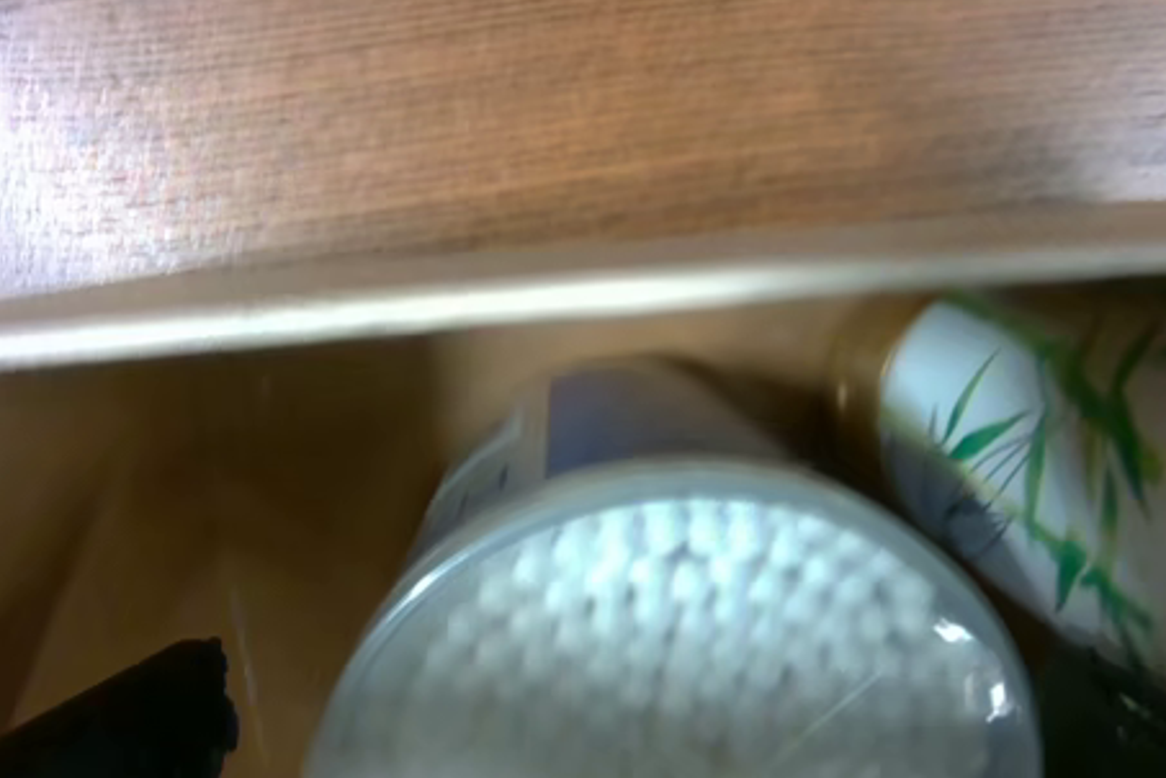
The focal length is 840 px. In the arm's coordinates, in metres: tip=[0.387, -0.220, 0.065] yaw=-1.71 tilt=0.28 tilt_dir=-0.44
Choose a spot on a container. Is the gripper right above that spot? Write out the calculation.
Container: pixel (680, 660)
Where the gripper would land: (627, 684)
Gap right in the image ≈ 0.004 m
Gap up in the image ≈ 0.011 m
Image right, in the arm's axes = (cos(yaw), sin(yaw)) = (cos(-1.71), sin(-1.71)) = (-0.139, -0.990)
Image up, in the arm's axes = (-sin(yaw), cos(yaw)) = (0.990, -0.139)
Move = gap right × image right + gap up × image up = 0.004 × (-0.139, -0.990) + 0.011 × (0.990, -0.139) = (0.010, -0.005) m
Target = tip + move = (0.387, -0.220) + (0.010, -0.005) = (0.397, -0.225) m
Length of the move = √(0.010² + (-0.005)²) = 0.011 m
Lined up (within 0.02 m)? 0.011 < 0.02, so yes
